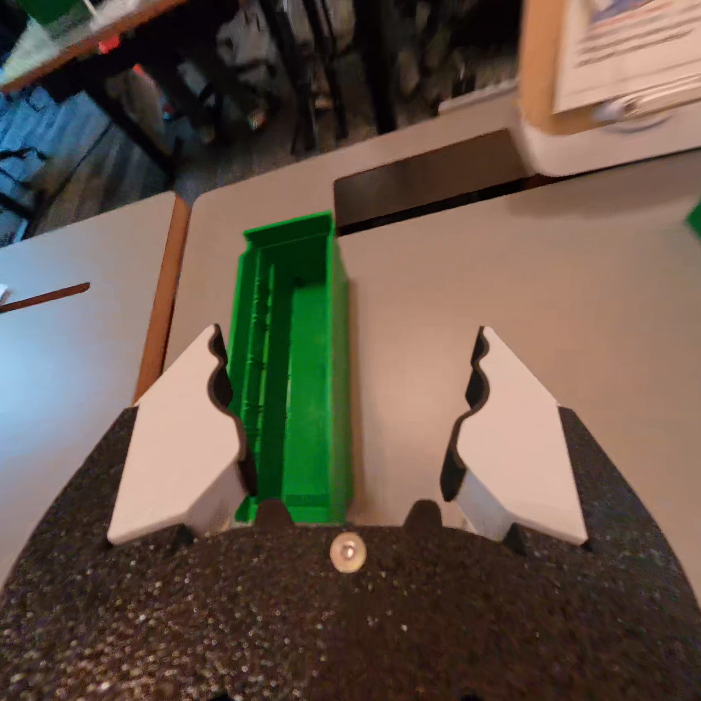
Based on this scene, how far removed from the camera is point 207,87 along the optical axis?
1.852 meters

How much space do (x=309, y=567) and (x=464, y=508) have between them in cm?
4.1

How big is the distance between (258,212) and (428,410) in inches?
16.23

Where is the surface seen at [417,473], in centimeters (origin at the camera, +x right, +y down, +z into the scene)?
(6.6, 12.1, 29.0)

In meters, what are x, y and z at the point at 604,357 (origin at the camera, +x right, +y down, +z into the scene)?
(0.240, 0.006, 0.278)

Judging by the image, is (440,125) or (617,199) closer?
(617,199)

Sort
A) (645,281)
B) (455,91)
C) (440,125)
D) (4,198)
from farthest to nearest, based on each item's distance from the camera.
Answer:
(4,198), (455,91), (440,125), (645,281)

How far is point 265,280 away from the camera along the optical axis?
1.139 ft

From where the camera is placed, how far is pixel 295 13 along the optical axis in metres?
2.128

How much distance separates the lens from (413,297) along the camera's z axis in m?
0.355

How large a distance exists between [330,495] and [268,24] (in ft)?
6.103

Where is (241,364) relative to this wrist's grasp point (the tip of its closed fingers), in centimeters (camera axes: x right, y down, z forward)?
(-10.7, 2.8, 13.5)

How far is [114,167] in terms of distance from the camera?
2163mm

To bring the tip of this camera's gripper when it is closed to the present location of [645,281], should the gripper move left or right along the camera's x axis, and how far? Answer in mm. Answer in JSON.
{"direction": "right", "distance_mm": 291}

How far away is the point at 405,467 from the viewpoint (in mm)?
295

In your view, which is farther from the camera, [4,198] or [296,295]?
[4,198]

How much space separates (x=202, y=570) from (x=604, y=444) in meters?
0.325

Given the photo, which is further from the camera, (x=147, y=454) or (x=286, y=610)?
(x=147, y=454)

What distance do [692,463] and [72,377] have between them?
722 mm

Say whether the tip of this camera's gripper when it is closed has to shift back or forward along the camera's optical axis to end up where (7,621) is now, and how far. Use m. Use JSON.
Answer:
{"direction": "back", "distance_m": 0.108}

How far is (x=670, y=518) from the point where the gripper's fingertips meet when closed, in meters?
0.299

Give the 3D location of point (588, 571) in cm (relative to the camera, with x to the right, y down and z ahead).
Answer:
(4.1, 3.8, 5.1)

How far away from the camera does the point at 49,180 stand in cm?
239.7

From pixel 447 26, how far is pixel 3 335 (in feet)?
7.168

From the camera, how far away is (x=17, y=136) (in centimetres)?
290.2

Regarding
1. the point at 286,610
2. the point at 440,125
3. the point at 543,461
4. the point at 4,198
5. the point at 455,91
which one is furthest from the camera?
the point at 4,198

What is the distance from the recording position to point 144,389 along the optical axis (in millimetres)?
405
